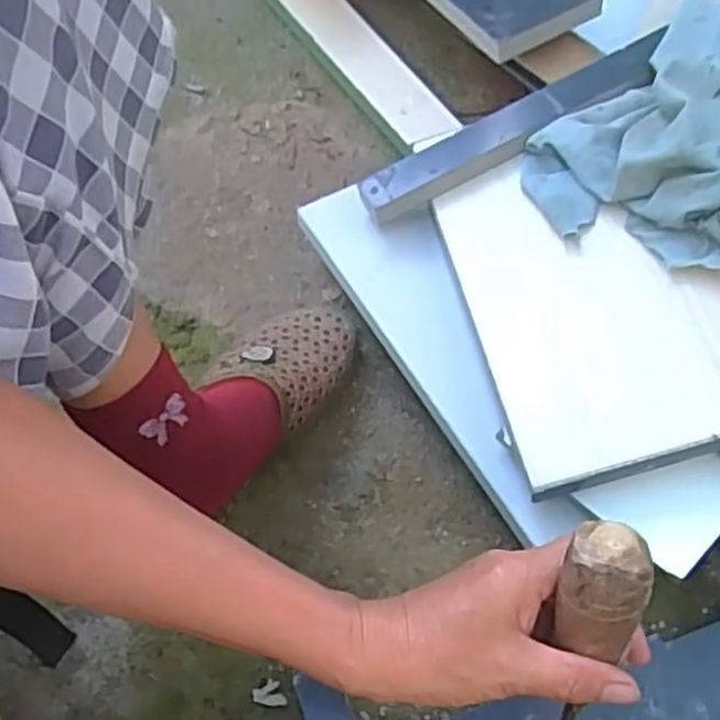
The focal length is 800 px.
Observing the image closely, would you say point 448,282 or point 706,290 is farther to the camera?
point 448,282

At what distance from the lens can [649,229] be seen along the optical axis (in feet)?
1.811

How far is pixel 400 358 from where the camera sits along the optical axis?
0.568 m

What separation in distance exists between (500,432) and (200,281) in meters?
0.286

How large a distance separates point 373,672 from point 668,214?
1.241ft

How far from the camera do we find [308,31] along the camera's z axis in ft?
2.579

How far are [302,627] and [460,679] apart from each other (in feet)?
0.221

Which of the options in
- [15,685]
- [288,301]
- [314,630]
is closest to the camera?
[314,630]

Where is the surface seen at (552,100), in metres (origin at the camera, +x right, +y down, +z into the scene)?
(0.145, -0.190, 0.624)

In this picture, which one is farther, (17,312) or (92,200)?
(92,200)

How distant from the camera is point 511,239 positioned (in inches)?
23.00

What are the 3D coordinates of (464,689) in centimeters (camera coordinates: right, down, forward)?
(4.3, 13.5, 30.9)

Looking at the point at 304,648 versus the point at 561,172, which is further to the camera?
the point at 561,172

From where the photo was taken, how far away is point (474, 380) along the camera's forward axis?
0.540m

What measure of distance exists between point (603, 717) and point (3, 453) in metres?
0.380

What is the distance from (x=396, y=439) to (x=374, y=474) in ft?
0.105

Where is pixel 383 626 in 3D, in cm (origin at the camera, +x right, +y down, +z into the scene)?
(1.0, 11.0, 31.5)

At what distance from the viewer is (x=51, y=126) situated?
335 mm

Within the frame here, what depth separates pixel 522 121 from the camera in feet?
2.001

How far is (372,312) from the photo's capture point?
59.3 centimetres

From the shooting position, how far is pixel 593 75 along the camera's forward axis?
24.70 inches

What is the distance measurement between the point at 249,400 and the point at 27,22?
258 millimetres

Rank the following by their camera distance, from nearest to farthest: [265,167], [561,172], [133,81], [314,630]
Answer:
[314,630]
[133,81]
[561,172]
[265,167]
